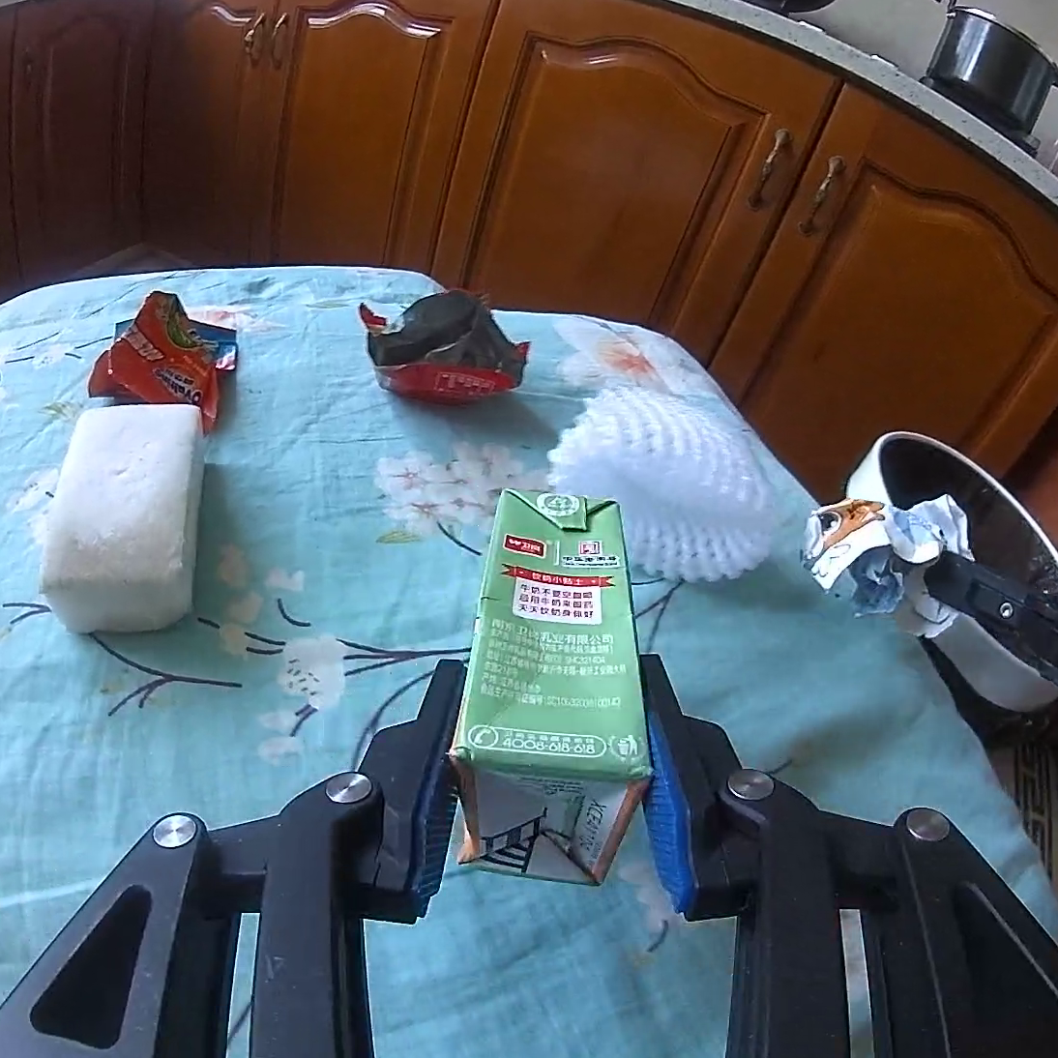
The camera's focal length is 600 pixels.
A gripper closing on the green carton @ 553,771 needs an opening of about 3 cm.
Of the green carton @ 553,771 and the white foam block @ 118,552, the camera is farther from the white foam block.
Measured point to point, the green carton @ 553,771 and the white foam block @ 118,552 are 15 cm apart.
